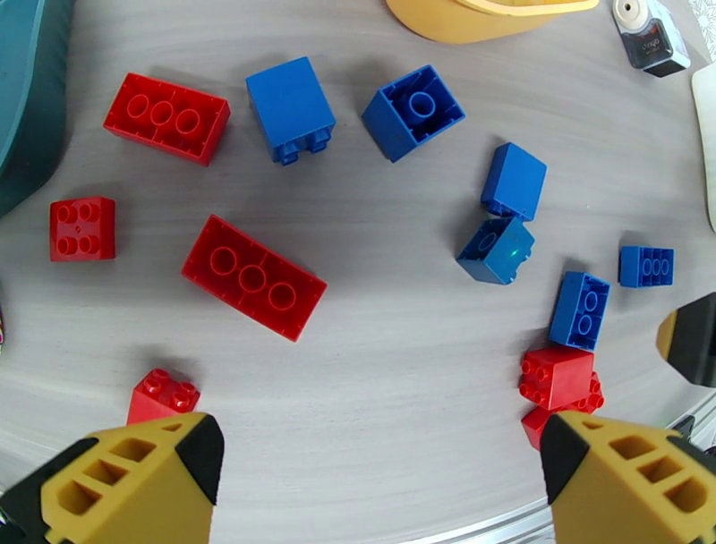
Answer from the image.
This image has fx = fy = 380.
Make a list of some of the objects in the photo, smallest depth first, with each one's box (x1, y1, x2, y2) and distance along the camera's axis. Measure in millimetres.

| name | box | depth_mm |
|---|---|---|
| red toy brick | [49, 197, 115, 262] | 146 |
| red toy brick | [127, 369, 200, 424] | 149 |
| red toy brick | [104, 73, 231, 166] | 155 |
| blue toy brick | [246, 57, 336, 166] | 159 |
| red toy brick | [182, 215, 328, 341] | 162 |
| yellow plastic container | [387, 0, 599, 44] | 167 |
| blue toy brick | [362, 65, 465, 163] | 168 |
| blue toy brick | [457, 217, 534, 285] | 185 |
| red toy brick | [519, 345, 594, 410] | 201 |
| blue toy brick | [482, 143, 547, 221] | 205 |
| blue toy brick | [550, 271, 610, 351] | 218 |
| blue toy brick | [619, 246, 675, 288] | 235 |

